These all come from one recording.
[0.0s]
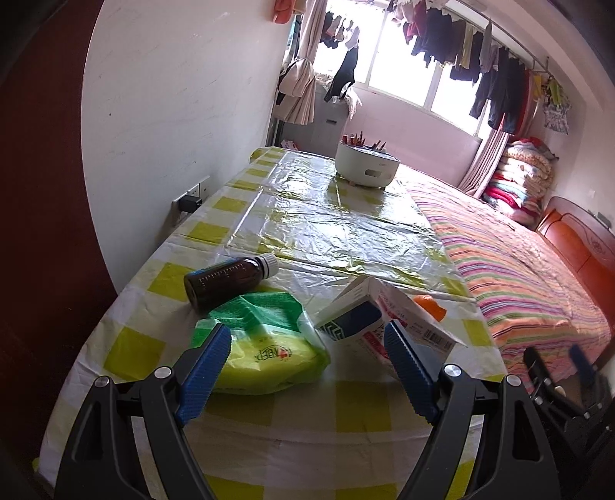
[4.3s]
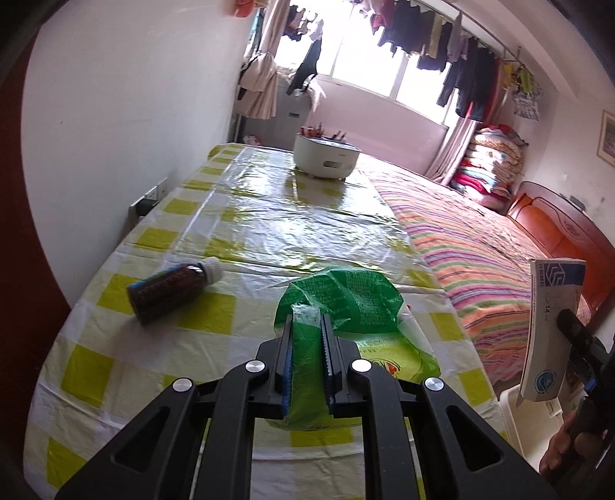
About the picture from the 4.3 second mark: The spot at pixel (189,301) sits 24.1 centimeters from the camera.
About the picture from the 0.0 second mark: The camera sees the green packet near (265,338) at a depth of 19.1 centimeters.
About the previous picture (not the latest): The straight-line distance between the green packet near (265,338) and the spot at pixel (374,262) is 26.2 centimeters.
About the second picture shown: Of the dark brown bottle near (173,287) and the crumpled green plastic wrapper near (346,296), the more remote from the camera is the dark brown bottle.
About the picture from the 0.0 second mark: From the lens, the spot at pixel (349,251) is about 40.5 centimeters away.
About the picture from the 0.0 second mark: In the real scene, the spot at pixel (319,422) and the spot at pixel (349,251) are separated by 28.8 centimeters, point to point.
